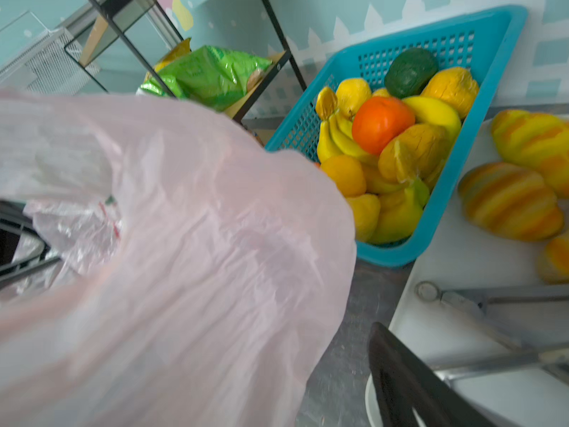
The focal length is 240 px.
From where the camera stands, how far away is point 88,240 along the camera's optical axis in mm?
157

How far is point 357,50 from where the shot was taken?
0.429 m

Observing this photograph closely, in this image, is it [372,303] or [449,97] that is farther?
[449,97]

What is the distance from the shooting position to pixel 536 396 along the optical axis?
7.98 inches

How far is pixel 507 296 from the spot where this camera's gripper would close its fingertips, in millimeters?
248

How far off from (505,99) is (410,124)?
0.647 feet

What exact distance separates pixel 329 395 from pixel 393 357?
0.749ft

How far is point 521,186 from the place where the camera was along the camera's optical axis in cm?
24.6

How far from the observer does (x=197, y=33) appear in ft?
2.039

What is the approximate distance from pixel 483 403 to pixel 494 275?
0.107 m

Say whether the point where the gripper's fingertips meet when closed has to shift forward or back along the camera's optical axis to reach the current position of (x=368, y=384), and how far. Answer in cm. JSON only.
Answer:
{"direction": "forward", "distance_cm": 15.1}

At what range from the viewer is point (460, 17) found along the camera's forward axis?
334 millimetres

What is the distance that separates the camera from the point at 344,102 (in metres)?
0.393

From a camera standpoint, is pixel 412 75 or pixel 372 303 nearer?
pixel 372 303

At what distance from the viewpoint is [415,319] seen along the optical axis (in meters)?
0.261

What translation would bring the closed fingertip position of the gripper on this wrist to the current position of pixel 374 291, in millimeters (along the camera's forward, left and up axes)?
(203, -115, -39)

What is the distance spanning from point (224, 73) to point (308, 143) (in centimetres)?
17.8

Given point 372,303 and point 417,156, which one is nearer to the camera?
point 417,156

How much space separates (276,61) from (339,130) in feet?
0.471

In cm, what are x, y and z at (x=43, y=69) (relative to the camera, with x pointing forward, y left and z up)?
(41.4, 47.0, 26.2)

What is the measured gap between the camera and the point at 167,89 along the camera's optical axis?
0.884 ft

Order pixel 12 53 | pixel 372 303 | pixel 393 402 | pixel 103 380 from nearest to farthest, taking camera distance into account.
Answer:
pixel 103 380 < pixel 393 402 < pixel 372 303 < pixel 12 53

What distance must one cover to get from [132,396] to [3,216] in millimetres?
165

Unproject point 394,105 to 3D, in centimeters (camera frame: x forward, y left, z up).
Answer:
(30.9, -13.7, 12.8)

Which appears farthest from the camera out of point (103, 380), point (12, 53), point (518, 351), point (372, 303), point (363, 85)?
point (12, 53)

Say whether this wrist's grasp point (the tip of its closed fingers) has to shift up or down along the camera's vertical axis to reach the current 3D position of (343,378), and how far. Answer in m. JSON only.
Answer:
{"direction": "down", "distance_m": 0.117}

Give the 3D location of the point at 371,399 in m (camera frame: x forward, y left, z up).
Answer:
(0.241, -0.081, -0.164)
